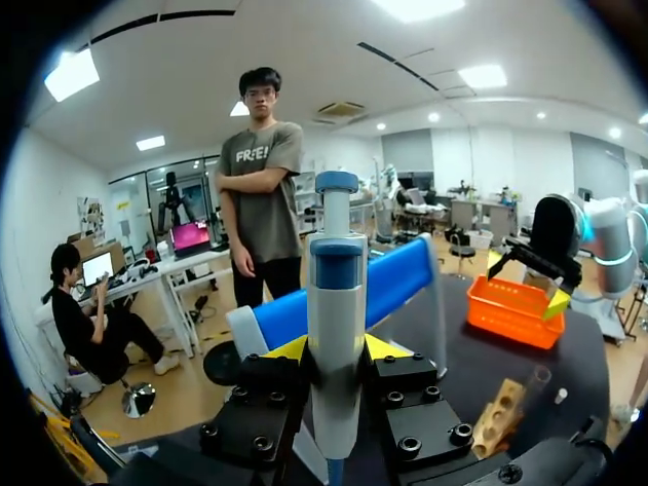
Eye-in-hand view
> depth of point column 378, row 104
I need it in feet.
11.1
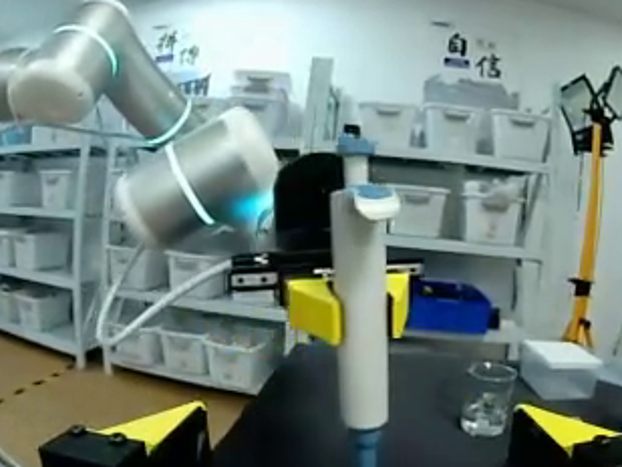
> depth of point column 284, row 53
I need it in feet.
8.5
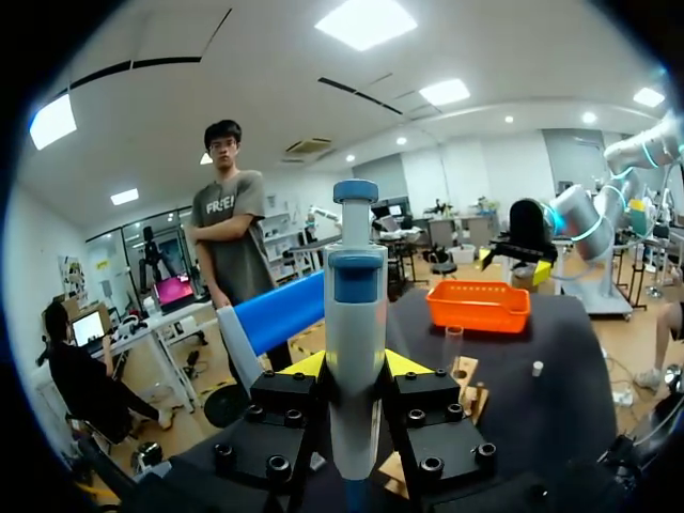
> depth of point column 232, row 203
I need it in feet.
3.1
